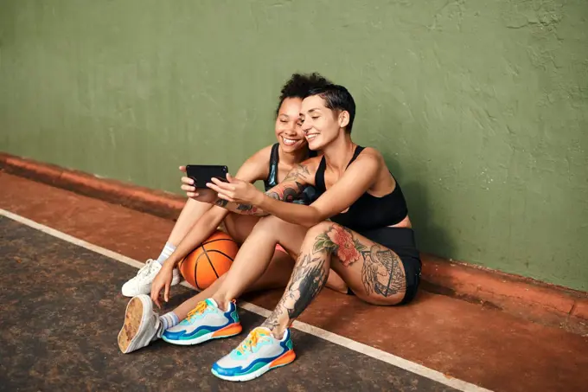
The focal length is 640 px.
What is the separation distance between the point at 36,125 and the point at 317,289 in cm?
556

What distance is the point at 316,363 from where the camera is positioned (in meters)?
3.40

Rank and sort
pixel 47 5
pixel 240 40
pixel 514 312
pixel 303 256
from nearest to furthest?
pixel 303 256 → pixel 514 312 → pixel 240 40 → pixel 47 5

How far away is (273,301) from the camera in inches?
165

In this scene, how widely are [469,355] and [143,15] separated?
4494 mm

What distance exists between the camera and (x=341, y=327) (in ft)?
12.6

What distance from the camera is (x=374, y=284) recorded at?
379cm

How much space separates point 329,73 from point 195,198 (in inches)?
72.9

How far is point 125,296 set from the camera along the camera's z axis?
4.25 meters

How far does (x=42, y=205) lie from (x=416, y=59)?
3.98 metres

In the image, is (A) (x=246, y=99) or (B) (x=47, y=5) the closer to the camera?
(A) (x=246, y=99)

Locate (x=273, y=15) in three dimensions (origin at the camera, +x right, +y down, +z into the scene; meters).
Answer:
(-0.16, -1.47, 5.22)

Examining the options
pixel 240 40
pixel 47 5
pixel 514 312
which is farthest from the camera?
pixel 47 5

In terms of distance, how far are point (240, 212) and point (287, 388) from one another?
45.1 inches

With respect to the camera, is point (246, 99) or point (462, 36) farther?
point (246, 99)

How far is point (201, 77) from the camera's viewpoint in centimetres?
586

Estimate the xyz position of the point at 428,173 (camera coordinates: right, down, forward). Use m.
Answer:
(0.94, -0.16, 4.50)

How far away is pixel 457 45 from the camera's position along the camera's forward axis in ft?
13.9

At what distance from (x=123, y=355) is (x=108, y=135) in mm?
3915

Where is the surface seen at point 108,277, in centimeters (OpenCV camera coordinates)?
(-132, 58, 457)

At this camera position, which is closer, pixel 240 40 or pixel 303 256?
pixel 303 256

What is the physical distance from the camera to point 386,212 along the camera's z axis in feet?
12.9

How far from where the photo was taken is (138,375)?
3.25m
